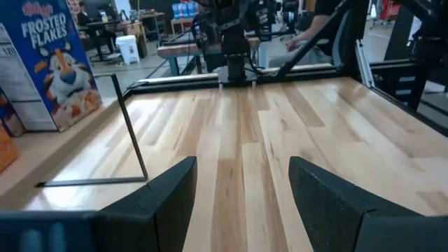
in-plane offset from the tool axis to the blue box at 57,63 - left by 18 centimeters and up by 4 centimeters
forward TCP travel left to the blue box at 57,63 - 13 centimeters
